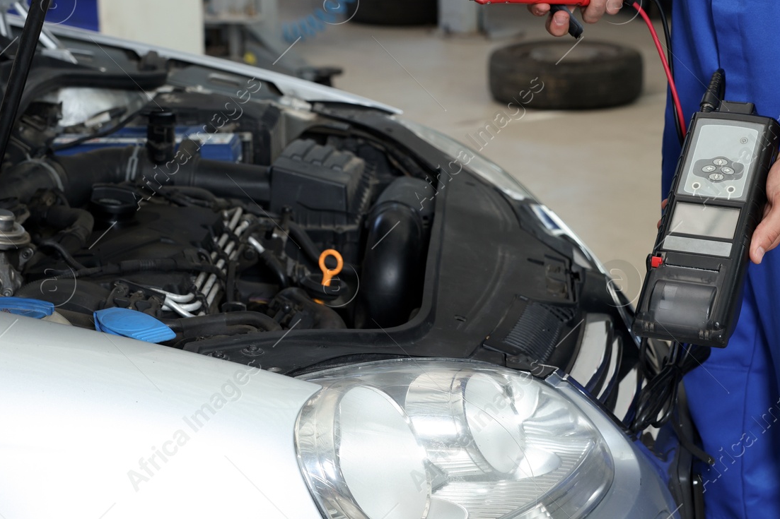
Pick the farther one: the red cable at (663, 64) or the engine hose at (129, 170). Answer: The engine hose, it's more distant.
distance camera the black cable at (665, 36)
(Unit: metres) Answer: The camera is 1.54 m from the black cable at (665, 36).
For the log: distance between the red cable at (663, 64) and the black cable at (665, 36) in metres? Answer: Close to 0.05 m.
